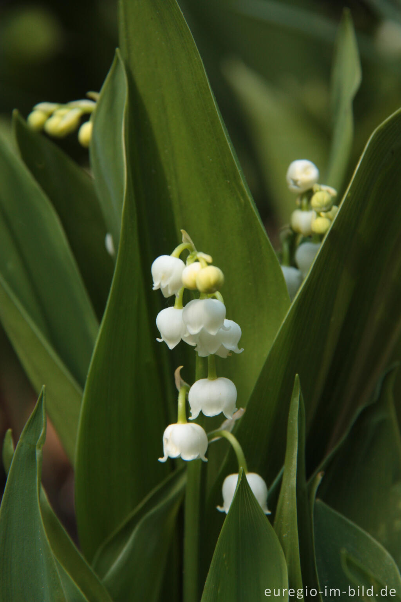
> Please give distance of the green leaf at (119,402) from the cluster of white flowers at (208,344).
Around 1.4 in.
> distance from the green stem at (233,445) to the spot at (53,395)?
Around 2.2 in.
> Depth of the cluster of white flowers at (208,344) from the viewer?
Around 5.0 in.
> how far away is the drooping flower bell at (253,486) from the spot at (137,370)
Around 1.3 in.
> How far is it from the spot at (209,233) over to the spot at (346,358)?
Around 1.5 in.
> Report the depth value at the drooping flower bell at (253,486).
Around 5.5 in.
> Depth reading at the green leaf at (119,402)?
Around 6.1 in.
